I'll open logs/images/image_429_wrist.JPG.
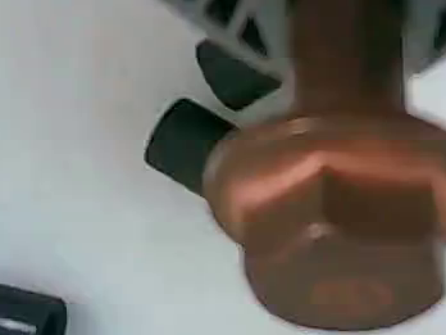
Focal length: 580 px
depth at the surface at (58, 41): 26.6 cm
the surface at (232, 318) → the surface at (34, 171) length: 11.5 cm
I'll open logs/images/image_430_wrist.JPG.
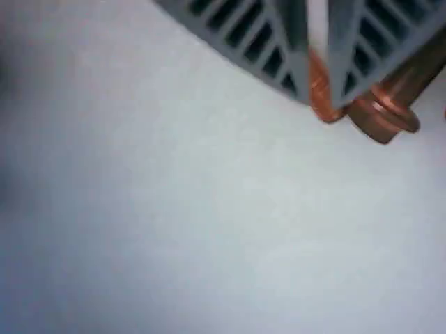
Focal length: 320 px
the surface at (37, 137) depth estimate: 19.0 cm
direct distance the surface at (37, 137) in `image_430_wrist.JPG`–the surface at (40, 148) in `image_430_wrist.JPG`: 0.7 cm
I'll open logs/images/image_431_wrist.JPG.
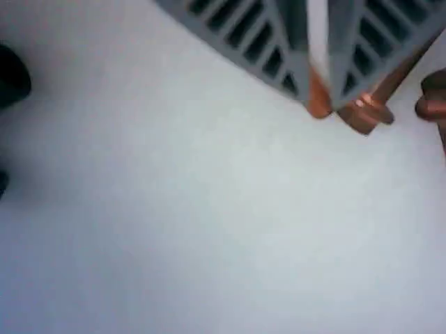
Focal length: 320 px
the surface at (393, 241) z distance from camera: 22.5 cm
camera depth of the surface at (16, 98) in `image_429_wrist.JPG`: 25.8 cm
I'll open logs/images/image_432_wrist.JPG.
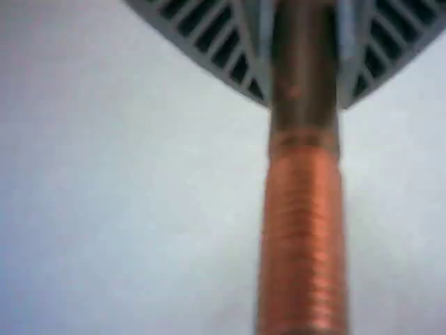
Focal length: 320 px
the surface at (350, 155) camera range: 14.2 cm
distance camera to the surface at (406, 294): 18.7 cm
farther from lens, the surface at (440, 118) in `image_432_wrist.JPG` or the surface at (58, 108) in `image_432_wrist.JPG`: The surface at (58, 108) in `image_432_wrist.JPG`
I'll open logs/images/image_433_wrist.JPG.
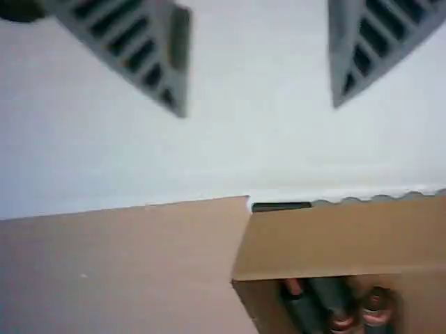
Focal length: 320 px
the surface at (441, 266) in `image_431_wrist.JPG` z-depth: 21.9 cm
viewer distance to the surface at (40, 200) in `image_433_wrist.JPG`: 23.1 cm
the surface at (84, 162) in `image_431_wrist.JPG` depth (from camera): 23.3 cm
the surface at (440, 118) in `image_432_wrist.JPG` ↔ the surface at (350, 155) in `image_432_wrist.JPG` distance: 3.6 cm
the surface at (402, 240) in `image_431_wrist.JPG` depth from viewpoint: 22.5 cm
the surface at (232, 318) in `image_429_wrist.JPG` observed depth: 27.5 cm
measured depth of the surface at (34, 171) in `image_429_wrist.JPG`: 25.7 cm
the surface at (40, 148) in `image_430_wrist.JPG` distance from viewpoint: 18.9 cm
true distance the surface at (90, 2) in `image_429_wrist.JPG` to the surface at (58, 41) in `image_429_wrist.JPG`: 2.5 cm
